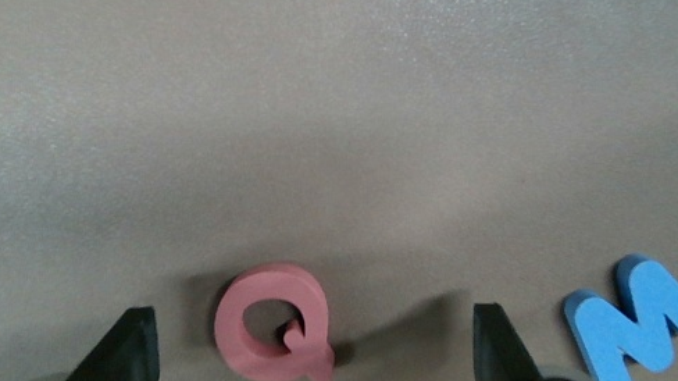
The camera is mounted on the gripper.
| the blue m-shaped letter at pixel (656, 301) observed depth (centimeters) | 15.6 |
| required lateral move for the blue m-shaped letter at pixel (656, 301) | right |
